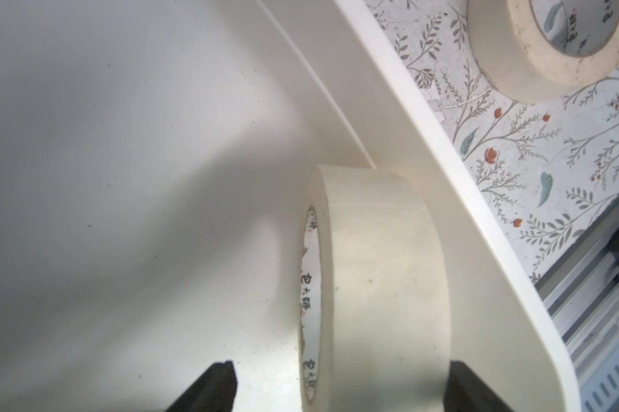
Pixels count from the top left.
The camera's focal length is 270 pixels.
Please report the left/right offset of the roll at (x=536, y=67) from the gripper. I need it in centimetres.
13.4 centimeters right
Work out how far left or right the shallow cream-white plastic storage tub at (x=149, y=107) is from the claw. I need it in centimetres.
10.8 centimeters left
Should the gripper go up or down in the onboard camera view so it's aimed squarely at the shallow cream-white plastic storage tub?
Up
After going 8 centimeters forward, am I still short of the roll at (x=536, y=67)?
Yes
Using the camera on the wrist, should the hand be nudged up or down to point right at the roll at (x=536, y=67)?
Up
